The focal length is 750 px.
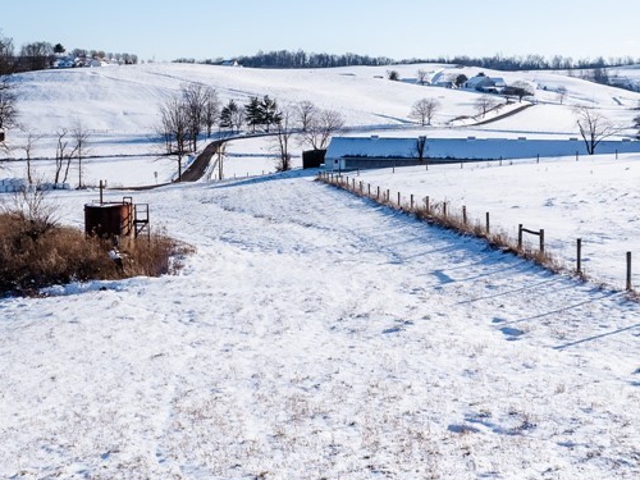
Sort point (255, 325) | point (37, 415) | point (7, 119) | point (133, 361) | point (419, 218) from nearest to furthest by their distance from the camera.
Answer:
point (37, 415)
point (133, 361)
point (255, 325)
point (419, 218)
point (7, 119)

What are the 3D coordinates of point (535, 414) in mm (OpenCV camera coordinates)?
(2939, 2410, 11024)

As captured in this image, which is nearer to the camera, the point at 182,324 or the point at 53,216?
the point at 182,324

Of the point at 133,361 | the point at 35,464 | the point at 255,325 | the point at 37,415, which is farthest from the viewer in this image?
the point at 255,325

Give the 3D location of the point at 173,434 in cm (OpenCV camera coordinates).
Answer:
(-202, 266, 1019)

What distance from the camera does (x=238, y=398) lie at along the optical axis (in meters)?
11.7

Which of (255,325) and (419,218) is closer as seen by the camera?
(255,325)

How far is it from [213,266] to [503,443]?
15344 mm

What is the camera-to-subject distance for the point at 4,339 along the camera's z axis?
15241 millimetres

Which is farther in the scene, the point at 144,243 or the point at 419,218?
the point at 419,218

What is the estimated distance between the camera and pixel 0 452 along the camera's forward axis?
9.51 meters

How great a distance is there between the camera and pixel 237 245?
30.1 metres

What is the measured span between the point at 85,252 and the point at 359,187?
94.0ft

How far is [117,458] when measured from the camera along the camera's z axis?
937cm

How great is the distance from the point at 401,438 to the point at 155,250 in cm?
1596

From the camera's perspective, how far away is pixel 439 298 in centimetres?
1900

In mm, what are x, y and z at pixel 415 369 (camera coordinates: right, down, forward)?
(1571, 2197, 13214)

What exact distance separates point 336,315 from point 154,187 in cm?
4331

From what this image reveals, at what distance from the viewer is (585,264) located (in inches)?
892

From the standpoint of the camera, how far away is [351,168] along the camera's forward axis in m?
73.9

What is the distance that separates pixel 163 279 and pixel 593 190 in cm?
3136

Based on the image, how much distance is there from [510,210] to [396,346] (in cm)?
2540

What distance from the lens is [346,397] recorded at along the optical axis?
11.8 meters
